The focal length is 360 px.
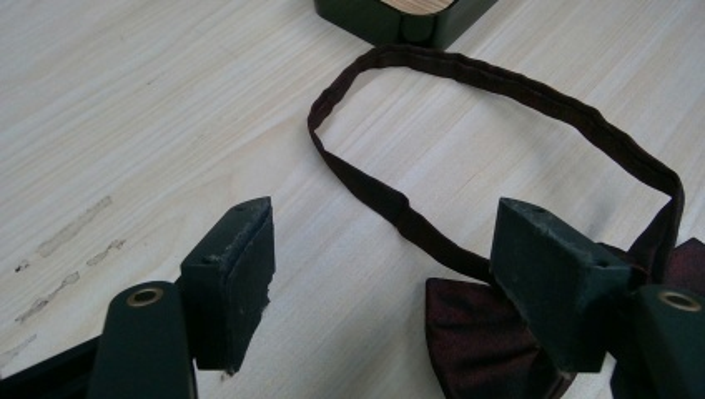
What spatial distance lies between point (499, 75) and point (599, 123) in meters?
0.053

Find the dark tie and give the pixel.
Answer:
(489, 349)

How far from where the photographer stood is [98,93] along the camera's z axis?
0.214 meters

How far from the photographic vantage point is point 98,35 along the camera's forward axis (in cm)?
23.9

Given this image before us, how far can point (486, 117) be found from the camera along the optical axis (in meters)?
0.185

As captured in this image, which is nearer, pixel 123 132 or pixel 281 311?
pixel 281 311

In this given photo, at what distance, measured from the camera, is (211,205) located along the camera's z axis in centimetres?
17.3

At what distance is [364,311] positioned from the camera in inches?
5.72

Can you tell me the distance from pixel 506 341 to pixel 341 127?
0.123m

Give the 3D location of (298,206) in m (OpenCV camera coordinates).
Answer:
(-0.025, 0.003, 0.169)

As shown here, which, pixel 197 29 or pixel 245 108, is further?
pixel 197 29

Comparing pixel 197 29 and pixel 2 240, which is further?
pixel 197 29

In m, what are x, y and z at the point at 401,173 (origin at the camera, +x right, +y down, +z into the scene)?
(0.023, -0.013, 0.174)

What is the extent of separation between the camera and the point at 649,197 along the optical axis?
6.27 inches

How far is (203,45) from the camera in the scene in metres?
0.226

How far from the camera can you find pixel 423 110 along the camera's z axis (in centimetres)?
19.0

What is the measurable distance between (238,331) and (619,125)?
7.77 inches

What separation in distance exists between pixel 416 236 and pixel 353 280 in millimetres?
33
